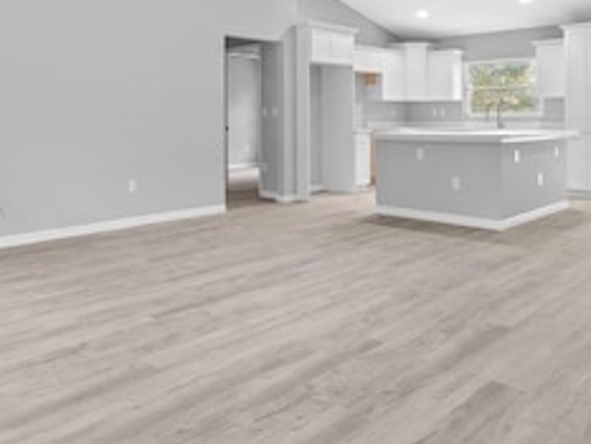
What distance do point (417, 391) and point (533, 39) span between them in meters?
7.83

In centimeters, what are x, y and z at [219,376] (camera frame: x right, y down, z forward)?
(-32, 63, 272)

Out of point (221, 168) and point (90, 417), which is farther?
point (221, 168)

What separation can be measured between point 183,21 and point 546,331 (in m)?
4.78

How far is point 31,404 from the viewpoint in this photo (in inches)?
99.0

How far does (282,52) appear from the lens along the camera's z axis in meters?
7.55

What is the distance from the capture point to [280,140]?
786cm

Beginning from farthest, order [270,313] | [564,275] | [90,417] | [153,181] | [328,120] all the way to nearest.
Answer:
[328,120] > [153,181] > [564,275] > [270,313] > [90,417]

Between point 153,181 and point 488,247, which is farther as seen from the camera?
point 153,181

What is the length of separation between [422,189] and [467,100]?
4214 mm

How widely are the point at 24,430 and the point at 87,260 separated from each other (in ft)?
8.60

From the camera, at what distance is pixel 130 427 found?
7.62ft

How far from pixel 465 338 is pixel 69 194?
4.00 meters

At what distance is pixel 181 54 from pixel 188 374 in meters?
4.40

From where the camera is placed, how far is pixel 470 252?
4.89 meters

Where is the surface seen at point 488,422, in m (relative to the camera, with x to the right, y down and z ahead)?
(0.69, 0.69, 2.32)

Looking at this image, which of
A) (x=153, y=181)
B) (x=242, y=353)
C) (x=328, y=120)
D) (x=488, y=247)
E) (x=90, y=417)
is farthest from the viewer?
(x=328, y=120)

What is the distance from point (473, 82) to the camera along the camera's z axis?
973cm

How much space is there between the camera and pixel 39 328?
3.35 m

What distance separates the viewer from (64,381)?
2.70m

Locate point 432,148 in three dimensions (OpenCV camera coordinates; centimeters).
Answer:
(142, -81, 618)

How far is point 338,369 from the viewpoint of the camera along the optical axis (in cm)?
277

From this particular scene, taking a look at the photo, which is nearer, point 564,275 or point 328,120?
point 564,275
